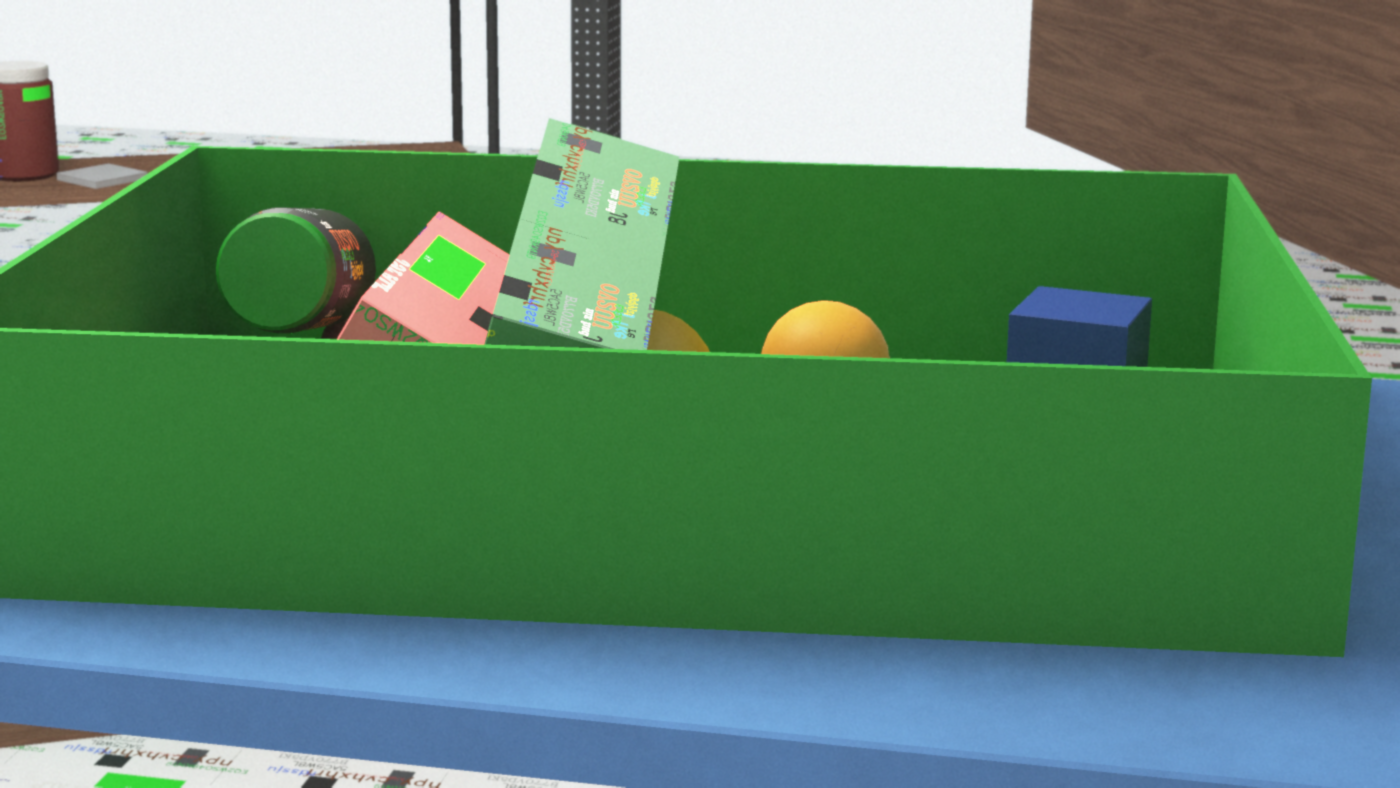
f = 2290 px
what is distance of point x=85, y=307 to the camera
[m] Answer in a sentence. -> The estimated depth of point x=85, y=307 from the camera is 1.154 metres.
Work out how far the jar at x=295, y=269 is from the camera's viewpoint. [m] Answer in a sentence. -> The depth of the jar at x=295, y=269 is 1.205 metres.
Estimate depth: point x=376, y=589. [m] Answer in a sentence. -> In this image, the depth of point x=376, y=589 is roughly 0.970 metres.
Need depth of point x=701, y=683 from the camera. [m] Answer in a sentence. -> Point x=701, y=683 has a depth from the camera of 0.910 metres.
